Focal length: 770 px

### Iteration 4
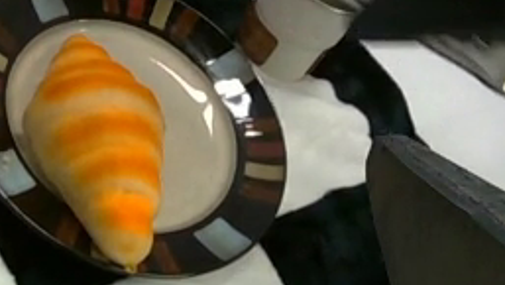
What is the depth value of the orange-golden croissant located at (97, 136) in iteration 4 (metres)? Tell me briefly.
Its depth is about 0.419 meters.

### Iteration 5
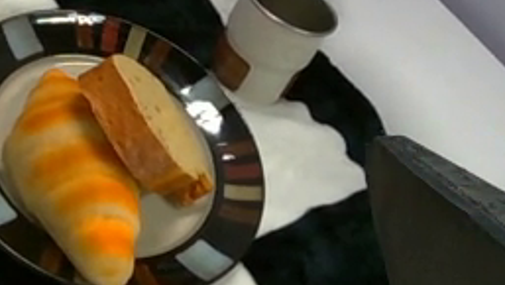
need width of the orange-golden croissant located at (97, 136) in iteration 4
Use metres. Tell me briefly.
Maybe 0.105 meters.
